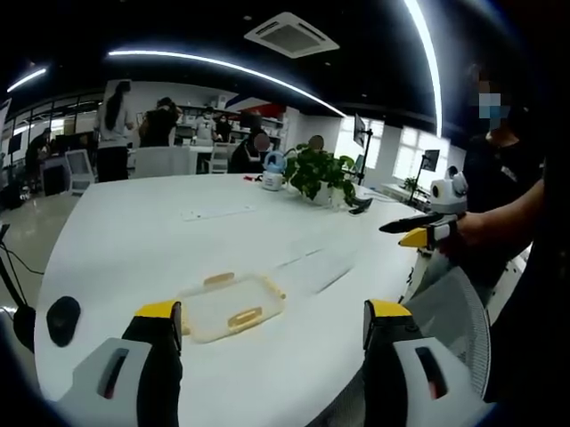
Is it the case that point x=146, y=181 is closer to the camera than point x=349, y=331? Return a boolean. False
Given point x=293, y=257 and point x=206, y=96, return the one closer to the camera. Point x=293, y=257.
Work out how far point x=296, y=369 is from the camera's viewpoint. 7.7 inches.
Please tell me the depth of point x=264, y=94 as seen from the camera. 211.6 inches.
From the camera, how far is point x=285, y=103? 235.1 inches.
